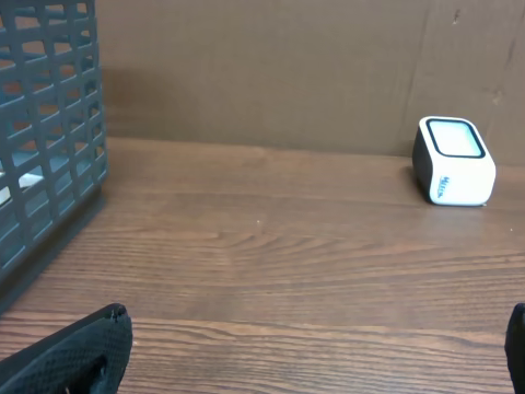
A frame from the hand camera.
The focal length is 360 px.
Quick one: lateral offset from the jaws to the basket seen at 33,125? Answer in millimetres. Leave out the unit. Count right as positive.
-216
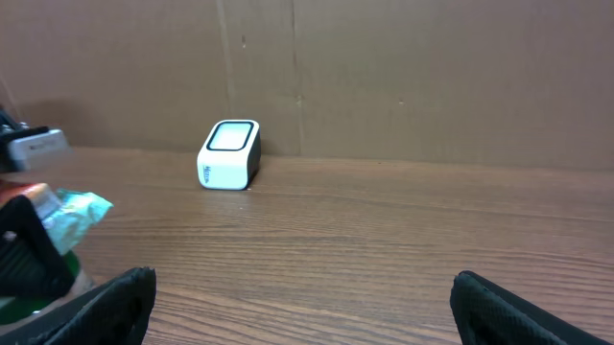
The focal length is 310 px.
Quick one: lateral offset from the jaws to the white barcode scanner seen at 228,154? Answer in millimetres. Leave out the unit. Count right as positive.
-127
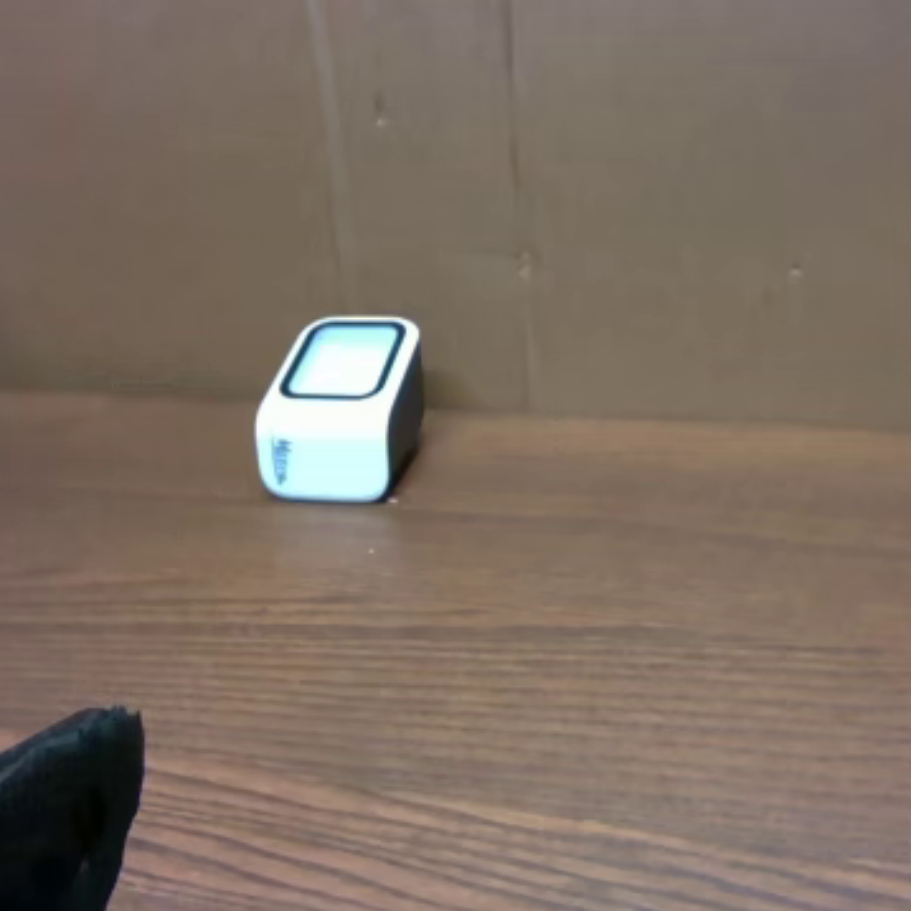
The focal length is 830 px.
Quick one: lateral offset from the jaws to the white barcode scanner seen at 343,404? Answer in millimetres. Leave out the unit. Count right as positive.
-123
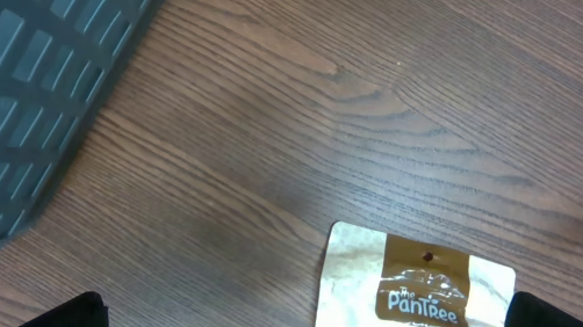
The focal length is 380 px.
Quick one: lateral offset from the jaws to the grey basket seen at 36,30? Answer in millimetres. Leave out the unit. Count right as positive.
-121
